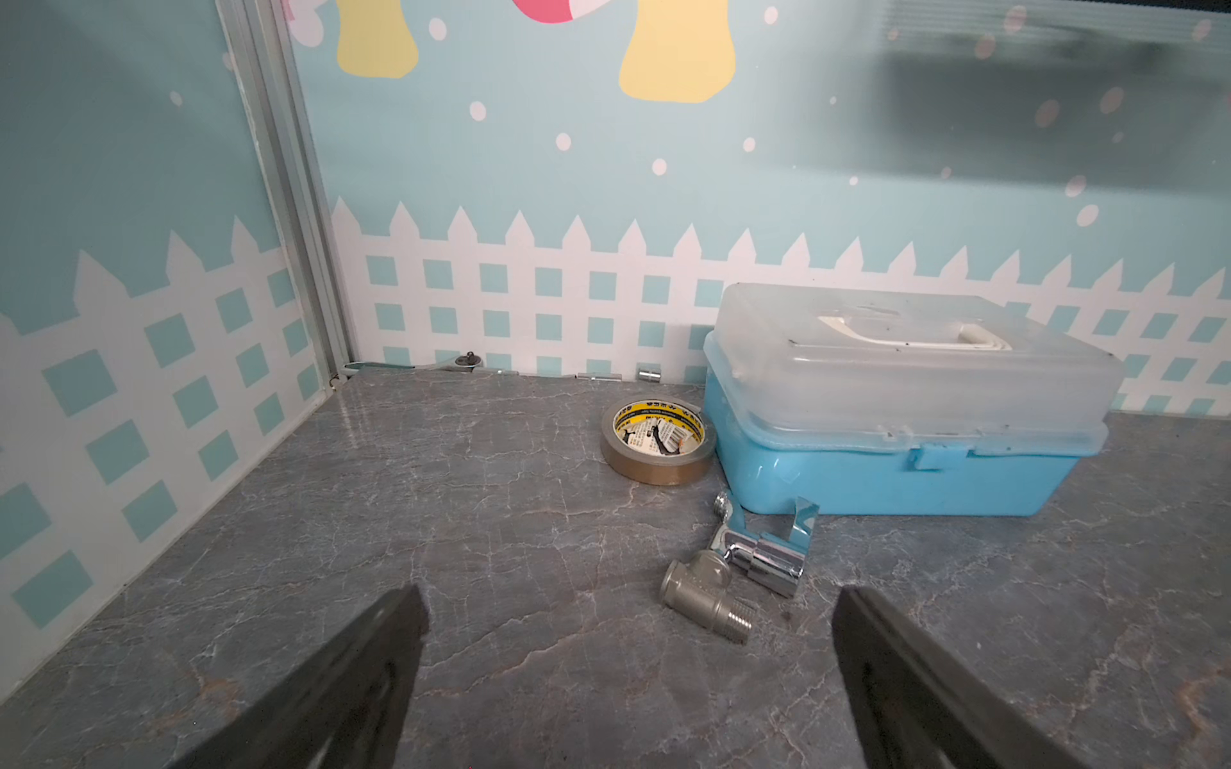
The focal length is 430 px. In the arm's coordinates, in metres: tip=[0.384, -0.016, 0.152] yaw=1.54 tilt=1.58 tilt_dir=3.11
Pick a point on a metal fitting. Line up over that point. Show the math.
Metal fitting: at (694, 586)
Where the gripper would land: below the image
Offset right in the image ≈ 0.048 m
Offset up in the image ≈ 0.104 m
Image right, in the arm's axes = (cos(yaw), sin(yaw)) = (cos(1.54), sin(1.54)) = (0.031, 1.000)
Image up, in the arm's axes = (-sin(yaw), cos(yaw)) = (-1.000, 0.031)
Move = offset right × image right + offset up × image up = 0.048 × (0.031, 1.000) + 0.104 × (-1.000, 0.031) = (-0.103, 0.051) m
New position = tip + move = (0.384, -0.016) + (-0.103, 0.051) = (0.281, 0.035) m
Length of the move = √((-0.103)² + 0.051²) = 0.115 m
Lined up before the move (within 0.02 m)? 0.115 ≥ 0.02, so no
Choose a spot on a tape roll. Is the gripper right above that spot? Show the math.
Tape roll: at (660, 436)
Where the gripper would land: below the image
Offset right in the image ≈ 0.041 m
Offset up in the image ≈ 0.246 m
Image right, in the arm's axes = (cos(yaw), sin(yaw)) = (cos(1.54), sin(1.54)) = (0.031, 1.000)
Image up, in the arm's axes = (-sin(yaw), cos(yaw)) = (-1.000, 0.031)
Move = offset right × image right + offset up × image up = 0.041 × (0.031, 1.000) + 0.246 × (-1.000, 0.031) = (-0.245, 0.049) m
New position = tip + move = (0.384, -0.016) + (-0.245, 0.049) = (0.139, 0.033) m
Length of the move = √((-0.245)² + 0.049²) = 0.250 m
Lined up (within 0.02 m)? 0.250 ≥ 0.02, so no
